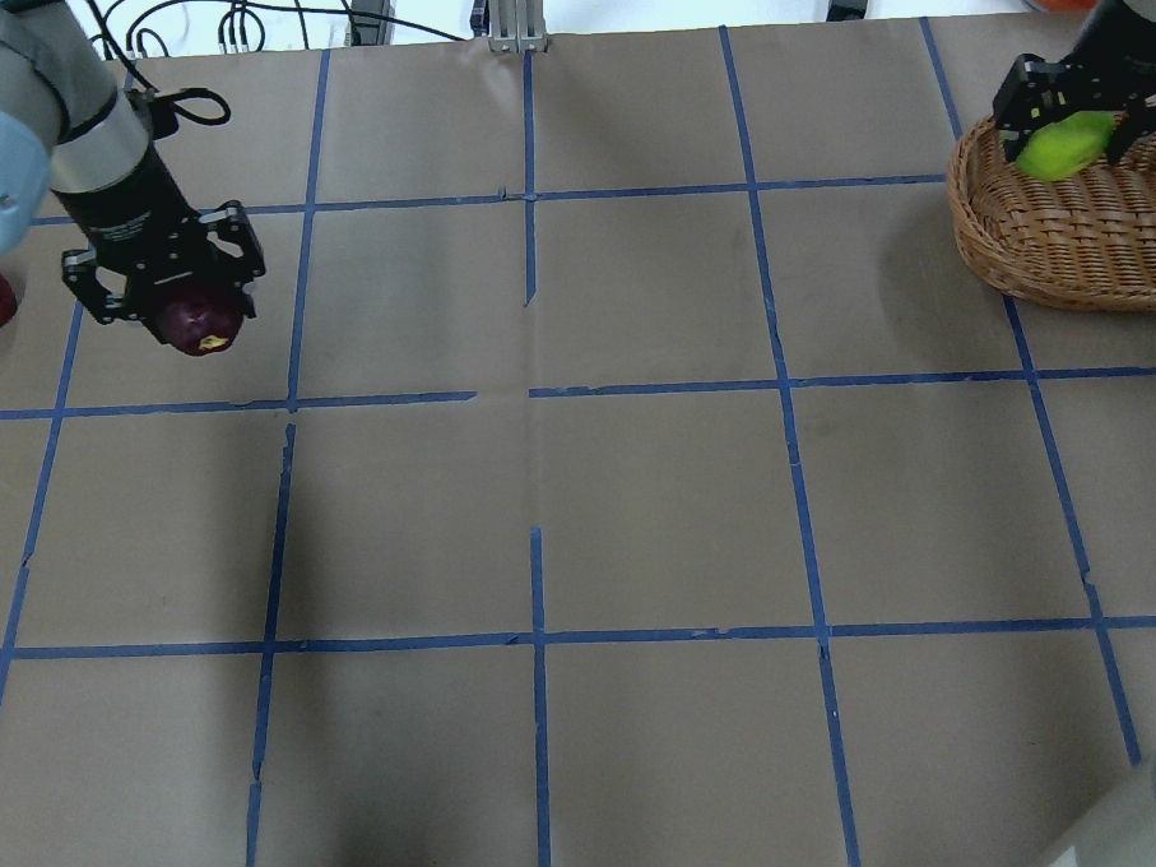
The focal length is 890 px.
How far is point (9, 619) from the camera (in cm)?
82.0
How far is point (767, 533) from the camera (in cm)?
81.3
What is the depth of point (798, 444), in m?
0.846
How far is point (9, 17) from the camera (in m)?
0.472
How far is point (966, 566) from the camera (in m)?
0.794
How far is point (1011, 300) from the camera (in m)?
0.894
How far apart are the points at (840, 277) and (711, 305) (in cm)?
13.7
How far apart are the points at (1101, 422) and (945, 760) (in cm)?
35.7
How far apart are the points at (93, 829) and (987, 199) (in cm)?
103.5
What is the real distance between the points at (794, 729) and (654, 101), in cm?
69.1
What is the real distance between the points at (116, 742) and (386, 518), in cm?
29.8
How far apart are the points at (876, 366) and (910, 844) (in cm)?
42.3
